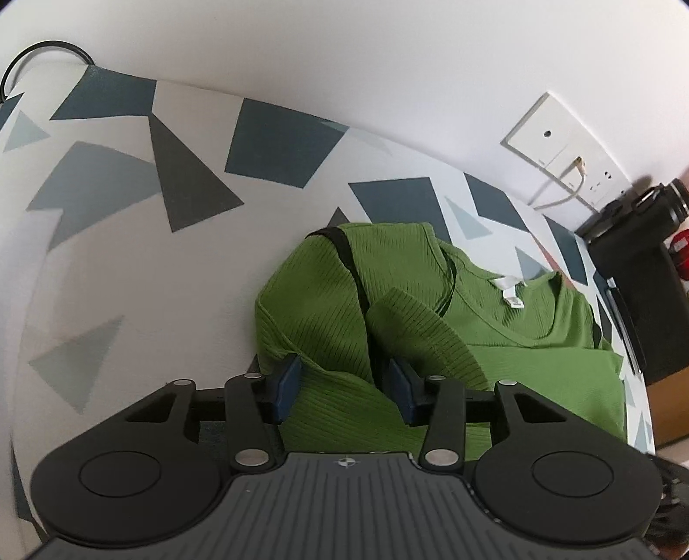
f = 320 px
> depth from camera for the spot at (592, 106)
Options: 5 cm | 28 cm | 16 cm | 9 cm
28 cm
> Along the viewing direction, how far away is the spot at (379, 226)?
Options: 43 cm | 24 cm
24 cm
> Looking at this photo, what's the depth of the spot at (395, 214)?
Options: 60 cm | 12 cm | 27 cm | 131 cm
27 cm
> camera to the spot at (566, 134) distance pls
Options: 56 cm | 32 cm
32 cm
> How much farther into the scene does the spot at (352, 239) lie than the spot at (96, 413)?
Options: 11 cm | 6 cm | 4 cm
11 cm
